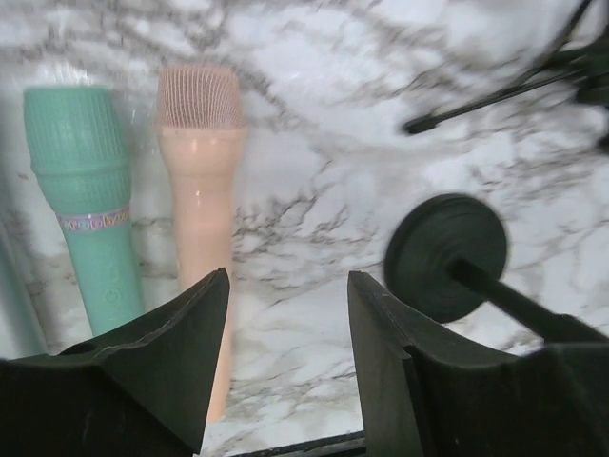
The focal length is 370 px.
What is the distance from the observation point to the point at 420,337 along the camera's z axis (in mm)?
81

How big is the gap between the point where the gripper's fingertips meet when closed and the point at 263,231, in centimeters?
11.2

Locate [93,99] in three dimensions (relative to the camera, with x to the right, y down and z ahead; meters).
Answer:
(-0.103, -0.064, 0.178)

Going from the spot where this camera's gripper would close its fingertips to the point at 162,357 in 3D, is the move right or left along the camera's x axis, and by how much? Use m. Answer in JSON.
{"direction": "left", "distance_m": 0.025}

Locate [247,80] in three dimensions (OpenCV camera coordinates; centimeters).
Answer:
(-3.6, -9.2, 22.4)

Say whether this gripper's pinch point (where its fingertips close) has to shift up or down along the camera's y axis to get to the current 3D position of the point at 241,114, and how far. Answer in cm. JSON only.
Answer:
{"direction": "up", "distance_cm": 8.5}

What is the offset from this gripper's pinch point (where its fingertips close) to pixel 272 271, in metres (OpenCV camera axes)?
(-0.018, 0.009, 0.120)

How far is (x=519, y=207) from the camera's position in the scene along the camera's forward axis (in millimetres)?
312

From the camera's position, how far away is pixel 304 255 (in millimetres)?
272

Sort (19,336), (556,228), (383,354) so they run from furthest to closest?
(556,228) > (19,336) > (383,354)

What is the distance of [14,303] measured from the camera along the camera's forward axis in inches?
8.23

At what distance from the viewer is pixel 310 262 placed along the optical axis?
275 mm

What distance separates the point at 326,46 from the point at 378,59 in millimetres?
36

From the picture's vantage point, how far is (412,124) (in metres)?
0.251

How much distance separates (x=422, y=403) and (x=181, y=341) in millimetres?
60

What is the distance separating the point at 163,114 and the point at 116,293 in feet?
0.341

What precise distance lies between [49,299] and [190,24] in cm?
18.8

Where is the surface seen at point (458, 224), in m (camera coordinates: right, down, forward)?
(0.116, -0.007, 0.285)

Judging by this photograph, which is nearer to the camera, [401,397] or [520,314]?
[401,397]

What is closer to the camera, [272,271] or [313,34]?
[313,34]

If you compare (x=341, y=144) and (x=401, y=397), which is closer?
(x=401, y=397)

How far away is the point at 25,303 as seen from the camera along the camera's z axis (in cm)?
21.5

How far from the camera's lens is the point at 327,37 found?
228mm

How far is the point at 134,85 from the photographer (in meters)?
0.209

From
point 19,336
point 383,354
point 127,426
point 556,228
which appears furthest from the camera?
point 556,228

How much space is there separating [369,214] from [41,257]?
0.707 ft

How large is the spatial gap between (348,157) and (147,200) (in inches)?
5.29
